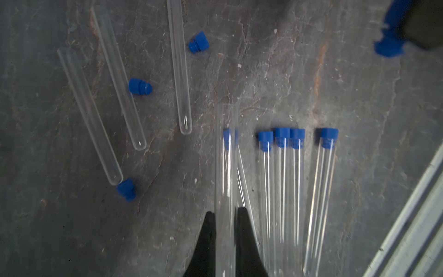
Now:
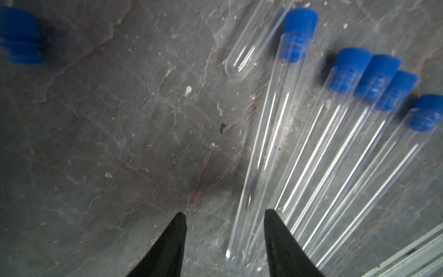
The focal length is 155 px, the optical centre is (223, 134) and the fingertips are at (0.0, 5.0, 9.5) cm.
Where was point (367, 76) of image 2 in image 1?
[277, 139]
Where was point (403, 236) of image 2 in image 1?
[384, 218]
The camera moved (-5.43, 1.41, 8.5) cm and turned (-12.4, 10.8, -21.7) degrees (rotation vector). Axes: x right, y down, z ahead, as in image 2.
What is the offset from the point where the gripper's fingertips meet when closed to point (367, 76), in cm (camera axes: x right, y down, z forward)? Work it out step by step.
Match in image 1: (277, 139)
Lens distortion: small
Without the rotation = (277, 139) rotated by (12.4, -10.8, 21.7) degrees = (247, 120)
Disparity in x = 247 - 367 = -120 px
Pixels from centre = 247 - 223 = 24 px
Depth = (focal length * move right - pixels from centre * move ahead) / disparity = (155 * (-5.43) - 24 * 8.5) / (-120) = (-841.65 - 204) / (-120) = -1045.65 / (-120) = 8.7 cm
Right of the camera ~ 8.1 cm
Down from the camera ~ -3.1 cm
Offset = (right, down, depth) - fingertips = (8.1, -3.1, 8.7) - (0.0, 5.0, 9.5) = (8.1, -8.1, -0.8) cm
Between the fingers? no
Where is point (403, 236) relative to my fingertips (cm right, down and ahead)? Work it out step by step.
Match in image 1: (384, 218)
Lens distortion: small
Without the rotation = (384, 218) rotated by (12.4, -10.8, 21.7) degrees = (295, 207)
Disparity in x = 295 - 403 = -108 px
Pixels from centre = 295 - 223 = 72 px
Depth = (focal length * move right - pixels from centre * move ahead) / disparity = (155 * (-5.43) - 72 * 8.5) / (-108) = (-841.65 - 612) / (-108) = -1453.65 / (-108) = 13.5 cm
Right of the camera ~ 15.7 cm
Down from the camera ~ 8.4 cm
Offset = (right, down, depth) - fingertips = (15.7, 8.4, 13.5) - (0.0, 5.0, 9.5) = (15.7, 3.4, 4.0) cm
Between the fingers? no
